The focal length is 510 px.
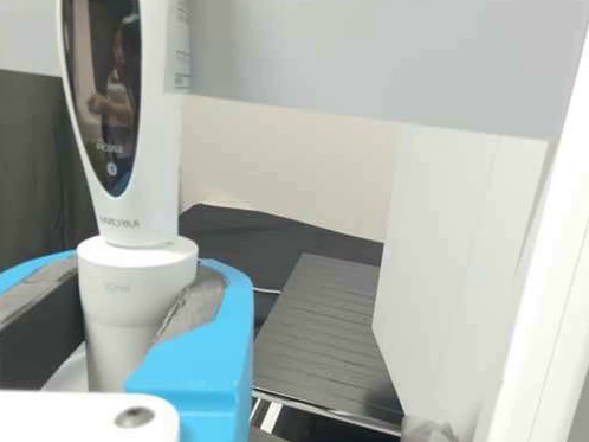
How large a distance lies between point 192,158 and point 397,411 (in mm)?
863

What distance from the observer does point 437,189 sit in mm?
351

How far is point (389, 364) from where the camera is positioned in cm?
45.1

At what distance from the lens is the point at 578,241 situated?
134 mm

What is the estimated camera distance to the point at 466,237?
0.305m

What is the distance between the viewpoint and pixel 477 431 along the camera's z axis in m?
0.174

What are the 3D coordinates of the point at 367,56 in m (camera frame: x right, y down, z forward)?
(0.021, -0.047, 0.149)

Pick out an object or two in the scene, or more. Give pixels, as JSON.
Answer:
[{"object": "pipette", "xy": [163, 121]}]

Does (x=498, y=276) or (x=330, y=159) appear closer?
(x=498, y=276)

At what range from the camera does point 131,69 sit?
10.3 centimetres

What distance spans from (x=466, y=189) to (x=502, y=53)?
17.7cm

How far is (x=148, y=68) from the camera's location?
0.103 m

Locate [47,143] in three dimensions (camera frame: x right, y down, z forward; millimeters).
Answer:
(-513, -160, 1093)

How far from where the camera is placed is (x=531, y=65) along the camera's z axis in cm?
13.5

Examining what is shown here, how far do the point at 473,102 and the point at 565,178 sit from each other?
31 millimetres

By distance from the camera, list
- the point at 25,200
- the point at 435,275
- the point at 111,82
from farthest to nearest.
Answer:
the point at 25,200 > the point at 435,275 > the point at 111,82

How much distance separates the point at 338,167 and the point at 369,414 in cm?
65.6
